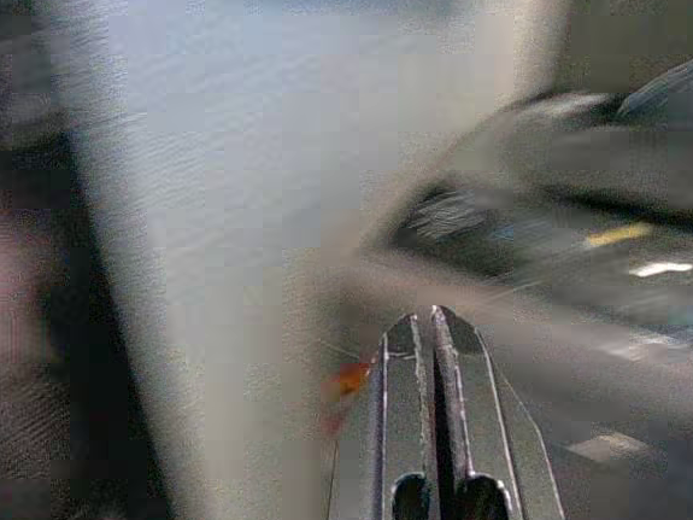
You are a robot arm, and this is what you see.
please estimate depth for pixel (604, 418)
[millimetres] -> 250 millimetres
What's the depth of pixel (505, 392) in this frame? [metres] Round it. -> 0.08 metres
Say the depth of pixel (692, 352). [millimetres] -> 242 millimetres
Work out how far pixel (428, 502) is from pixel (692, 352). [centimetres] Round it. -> 24 centimetres
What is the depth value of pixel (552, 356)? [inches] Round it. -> 10 inches
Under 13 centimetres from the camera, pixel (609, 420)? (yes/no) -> no
